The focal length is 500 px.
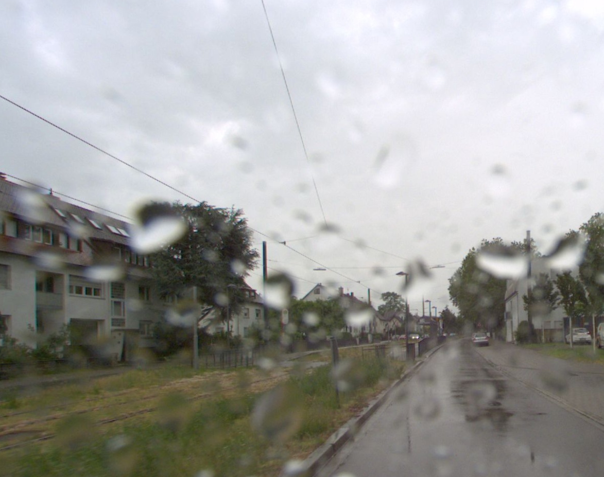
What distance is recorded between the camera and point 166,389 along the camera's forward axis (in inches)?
676

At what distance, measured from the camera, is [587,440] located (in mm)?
5776

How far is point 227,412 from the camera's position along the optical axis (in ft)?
28.2

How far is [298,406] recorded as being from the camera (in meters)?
7.84

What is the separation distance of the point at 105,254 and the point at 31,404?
95.6ft

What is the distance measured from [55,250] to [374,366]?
91.6 ft

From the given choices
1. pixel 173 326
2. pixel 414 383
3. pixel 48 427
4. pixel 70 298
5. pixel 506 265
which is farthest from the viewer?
pixel 506 265

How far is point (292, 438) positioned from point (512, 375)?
12019mm

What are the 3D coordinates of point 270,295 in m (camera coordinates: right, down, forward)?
(-4.20, 9.11, 83.44)

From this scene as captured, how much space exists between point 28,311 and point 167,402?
23.7 m

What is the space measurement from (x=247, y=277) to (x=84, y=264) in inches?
492

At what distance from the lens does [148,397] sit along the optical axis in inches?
585

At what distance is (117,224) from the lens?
51.0 meters

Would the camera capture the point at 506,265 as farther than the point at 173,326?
Yes

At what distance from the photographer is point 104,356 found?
32203mm

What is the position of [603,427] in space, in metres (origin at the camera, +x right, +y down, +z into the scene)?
(4.30, 2.63, 6.09)

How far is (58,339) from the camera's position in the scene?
3301 centimetres

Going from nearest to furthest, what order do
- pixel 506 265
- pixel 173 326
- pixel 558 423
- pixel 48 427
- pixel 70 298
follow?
pixel 558 423 → pixel 48 427 → pixel 70 298 → pixel 173 326 → pixel 506 265

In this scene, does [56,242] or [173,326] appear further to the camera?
[173,326]

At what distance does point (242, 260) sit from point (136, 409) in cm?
3187

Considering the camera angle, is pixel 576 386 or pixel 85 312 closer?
pixel 576 386

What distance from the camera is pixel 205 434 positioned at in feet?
23.7

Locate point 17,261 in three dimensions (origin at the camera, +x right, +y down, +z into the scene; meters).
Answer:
(-15.22, 1.71, 34.12)
